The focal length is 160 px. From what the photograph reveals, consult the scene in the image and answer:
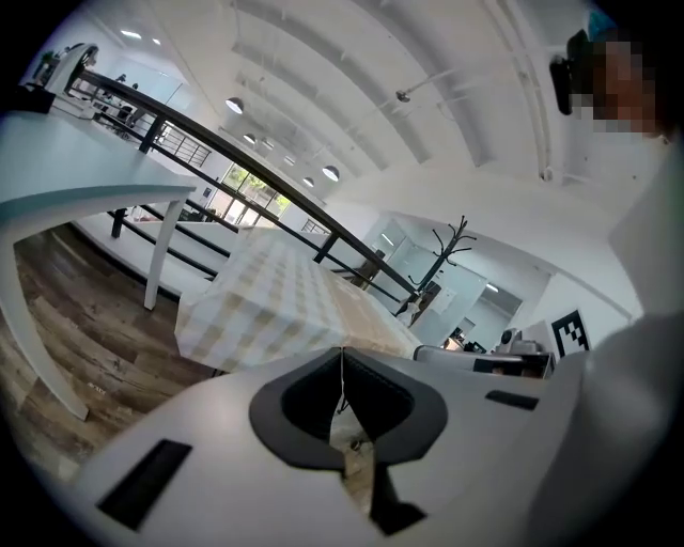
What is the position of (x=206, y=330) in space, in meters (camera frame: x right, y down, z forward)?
(-0.242, 0.108, 0.231)

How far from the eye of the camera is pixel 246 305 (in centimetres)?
26.6

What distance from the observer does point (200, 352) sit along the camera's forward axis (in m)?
0.24

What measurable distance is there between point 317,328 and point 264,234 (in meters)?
0.57

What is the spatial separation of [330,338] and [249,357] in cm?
19.8

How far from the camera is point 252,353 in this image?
30.5cm

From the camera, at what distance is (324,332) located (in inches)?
14.84

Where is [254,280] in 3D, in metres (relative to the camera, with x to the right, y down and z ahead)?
(-0.194, 0.022, 0.338)

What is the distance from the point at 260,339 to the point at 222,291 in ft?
0.42

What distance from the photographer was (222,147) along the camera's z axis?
2.043ft

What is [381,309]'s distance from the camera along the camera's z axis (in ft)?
3.23

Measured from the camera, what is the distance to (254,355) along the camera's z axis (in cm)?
30.9

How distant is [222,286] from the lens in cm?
25.5

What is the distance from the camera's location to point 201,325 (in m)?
0.22

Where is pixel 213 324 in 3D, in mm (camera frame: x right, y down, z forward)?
(-228, 96, 236)
